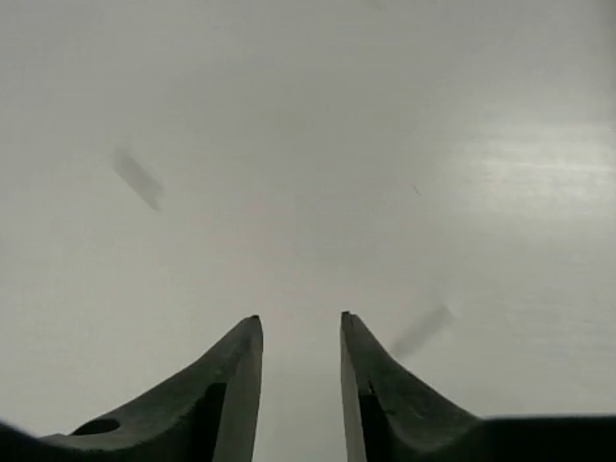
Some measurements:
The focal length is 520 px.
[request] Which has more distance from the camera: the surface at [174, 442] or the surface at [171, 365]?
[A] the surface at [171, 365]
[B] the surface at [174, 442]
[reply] A
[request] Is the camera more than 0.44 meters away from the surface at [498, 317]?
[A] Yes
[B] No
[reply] B
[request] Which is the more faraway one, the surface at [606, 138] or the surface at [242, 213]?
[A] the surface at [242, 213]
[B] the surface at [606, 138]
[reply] A
